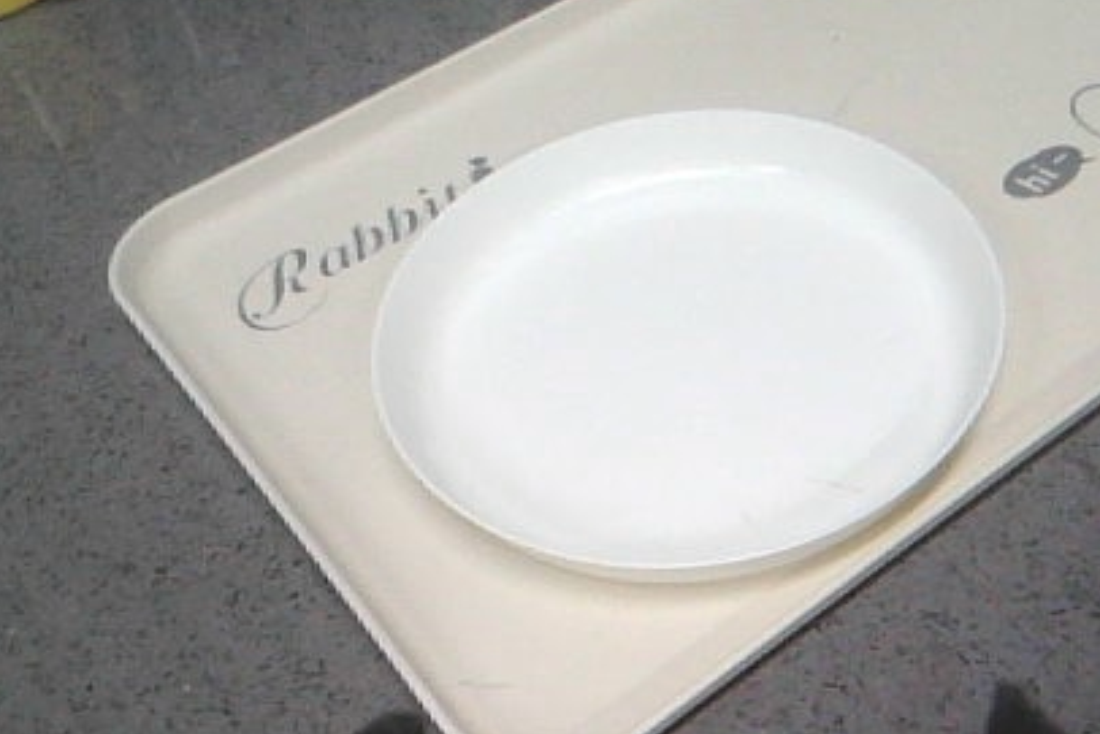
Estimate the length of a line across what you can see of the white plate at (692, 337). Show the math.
Physical size ≈ 18.1 cm
Opposite edges: (375, 345), (1001, 345)
Apparent size = 1001 − 375 = 626 px
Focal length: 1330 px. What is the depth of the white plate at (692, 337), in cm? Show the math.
Depth = focal length × physical size ÷ apparent size = 1330 × 18.1 ÷ 626 = 38.5 cm
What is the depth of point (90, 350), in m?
0.43
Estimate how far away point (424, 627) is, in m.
0.35
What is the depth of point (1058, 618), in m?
0.34
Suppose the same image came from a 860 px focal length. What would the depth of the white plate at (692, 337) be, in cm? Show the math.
Depth = focal length × physical size ÷ apparent size = 860 × 18.1 ÷ 626 = 24.9 cm
